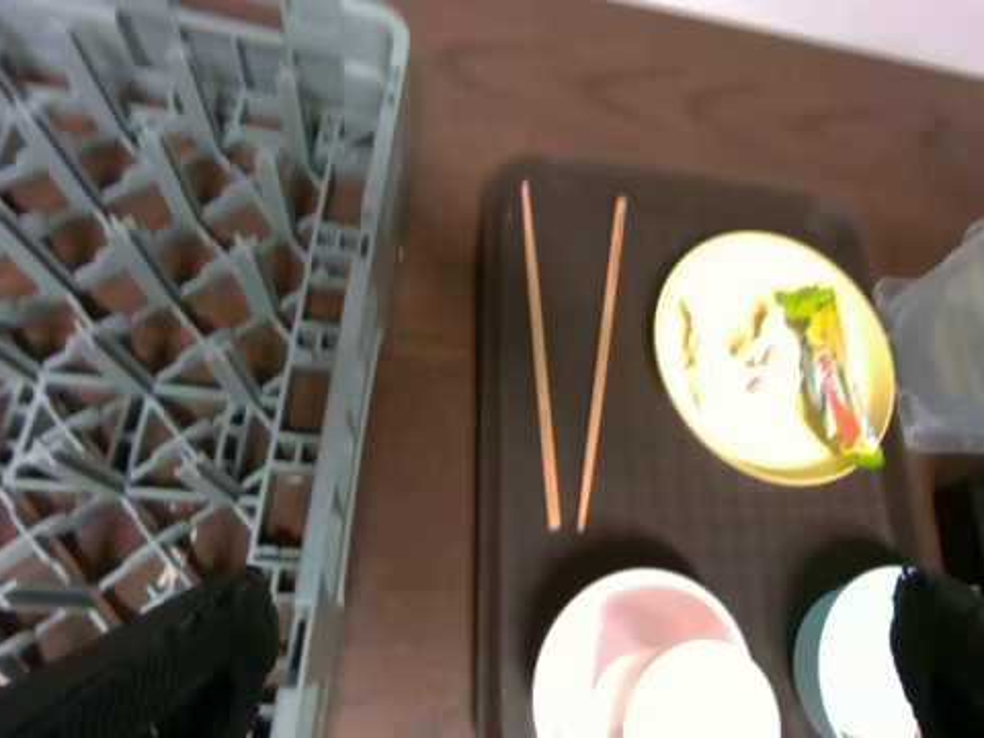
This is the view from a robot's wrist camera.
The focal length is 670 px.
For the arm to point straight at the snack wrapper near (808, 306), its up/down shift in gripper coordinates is 97 mm down.
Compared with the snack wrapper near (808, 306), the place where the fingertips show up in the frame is lower.
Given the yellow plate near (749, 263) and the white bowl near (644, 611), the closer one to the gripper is the white bowl.
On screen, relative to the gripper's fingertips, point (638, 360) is higher.
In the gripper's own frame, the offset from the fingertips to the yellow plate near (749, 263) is 128 mm right, 75 mm down and 411 mm forward.
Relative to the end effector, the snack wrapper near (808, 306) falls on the right.
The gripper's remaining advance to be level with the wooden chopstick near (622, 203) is 425 mm.
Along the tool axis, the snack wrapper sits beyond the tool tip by 378 mm.
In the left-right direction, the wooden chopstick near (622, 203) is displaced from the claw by 32 mm right.
